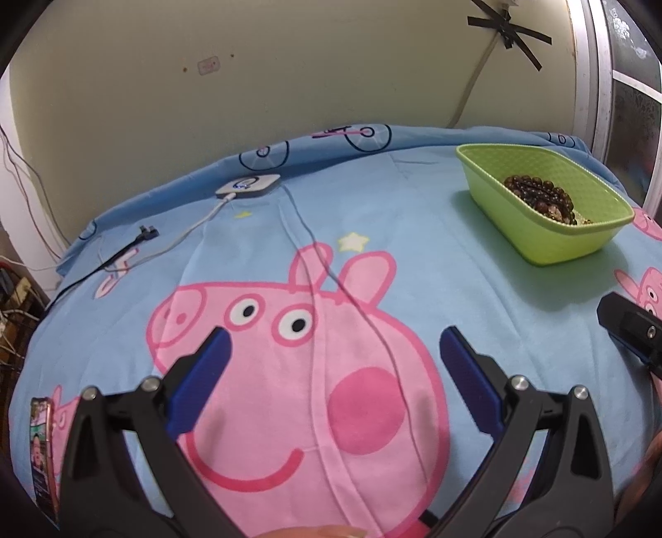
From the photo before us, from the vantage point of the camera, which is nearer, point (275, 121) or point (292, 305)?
point (292, 305)

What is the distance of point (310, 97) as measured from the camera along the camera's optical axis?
1.051ft

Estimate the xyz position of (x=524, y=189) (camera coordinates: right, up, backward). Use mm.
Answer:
(204, 77, -209)

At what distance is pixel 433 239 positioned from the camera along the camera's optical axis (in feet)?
0.677

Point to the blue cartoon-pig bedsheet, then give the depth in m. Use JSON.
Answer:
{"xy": [435, 232], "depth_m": 0.213}

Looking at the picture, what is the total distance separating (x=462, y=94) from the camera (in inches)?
12.74

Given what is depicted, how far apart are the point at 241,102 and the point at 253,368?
0.357m

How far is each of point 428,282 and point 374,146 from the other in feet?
0.809

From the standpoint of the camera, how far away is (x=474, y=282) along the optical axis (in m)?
0.165

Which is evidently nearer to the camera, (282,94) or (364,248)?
(364,248)

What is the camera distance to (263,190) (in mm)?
325

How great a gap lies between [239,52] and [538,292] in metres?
0.448

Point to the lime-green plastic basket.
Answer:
(575, 244)

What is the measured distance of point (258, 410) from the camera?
0.408 feet

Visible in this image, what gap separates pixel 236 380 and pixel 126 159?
44.1cm

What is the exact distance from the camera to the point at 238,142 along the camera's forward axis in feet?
1.148

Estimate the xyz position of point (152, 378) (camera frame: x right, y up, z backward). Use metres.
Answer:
(-0.059, -0.038, -0.061)

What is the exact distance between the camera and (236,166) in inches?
13.99

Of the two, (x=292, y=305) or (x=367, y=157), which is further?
(x=367, y=157)
